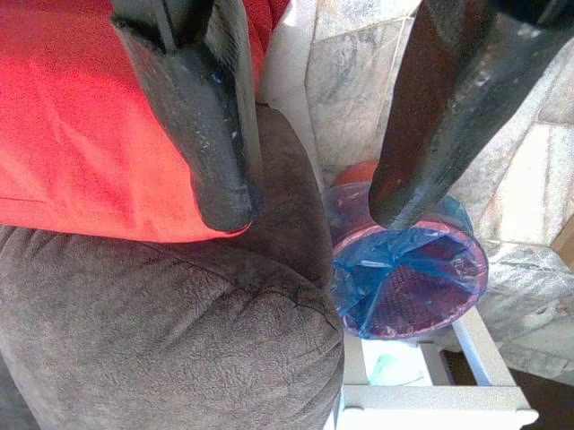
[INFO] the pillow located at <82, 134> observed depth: 173 mm.
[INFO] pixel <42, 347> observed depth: 205 mm.
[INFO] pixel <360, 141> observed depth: 705 mm.
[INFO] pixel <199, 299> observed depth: 197 mm.
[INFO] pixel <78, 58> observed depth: 181 mm.
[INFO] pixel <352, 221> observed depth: 519 mm.
